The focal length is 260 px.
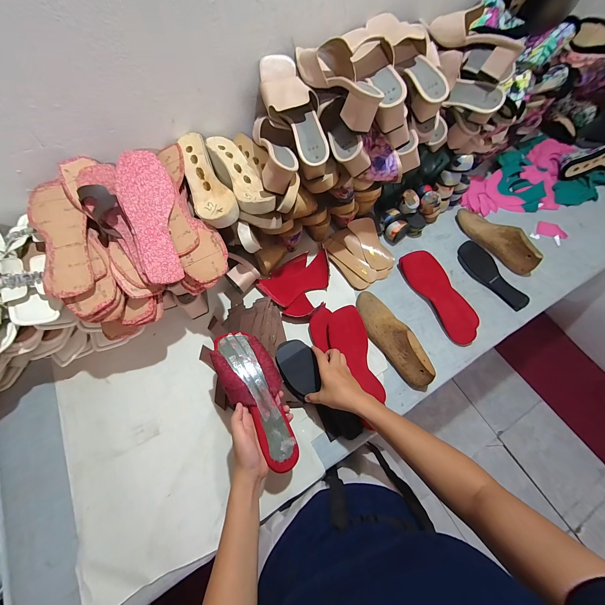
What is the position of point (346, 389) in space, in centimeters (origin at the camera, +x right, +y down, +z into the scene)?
(7.4, 14.9, 44.3)

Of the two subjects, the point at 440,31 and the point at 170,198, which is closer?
the point at 170,198

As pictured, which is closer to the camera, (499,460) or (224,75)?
(224,75)

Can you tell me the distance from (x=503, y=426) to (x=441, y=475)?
1.244 meters

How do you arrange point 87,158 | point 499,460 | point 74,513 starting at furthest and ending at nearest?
1. point 499,460
2. point 87,158
3. point 74,513

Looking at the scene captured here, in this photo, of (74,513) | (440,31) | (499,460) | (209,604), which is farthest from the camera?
(499,460)

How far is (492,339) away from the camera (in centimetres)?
60.3

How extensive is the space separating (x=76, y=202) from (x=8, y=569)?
611mm

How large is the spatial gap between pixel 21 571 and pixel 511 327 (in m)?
1.043

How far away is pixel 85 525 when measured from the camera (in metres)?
0.432

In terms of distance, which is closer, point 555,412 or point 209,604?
point 209,604

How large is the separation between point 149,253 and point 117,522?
0.455m

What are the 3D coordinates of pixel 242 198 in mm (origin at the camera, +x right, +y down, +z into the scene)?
(-121, -211, 522)

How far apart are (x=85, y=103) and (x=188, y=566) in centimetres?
79.9

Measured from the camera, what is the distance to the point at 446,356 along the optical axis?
1.961 feet

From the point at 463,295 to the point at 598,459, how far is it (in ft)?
4.406

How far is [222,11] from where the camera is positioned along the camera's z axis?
1.435ft

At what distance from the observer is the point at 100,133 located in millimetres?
480

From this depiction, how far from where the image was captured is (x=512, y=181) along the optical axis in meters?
0.812

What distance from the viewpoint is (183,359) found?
1.866 feet

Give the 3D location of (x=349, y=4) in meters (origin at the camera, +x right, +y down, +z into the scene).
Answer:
(0.093, -0.596, 0.517)

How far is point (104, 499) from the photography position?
1.458 ft

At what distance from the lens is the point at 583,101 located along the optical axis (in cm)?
89.8
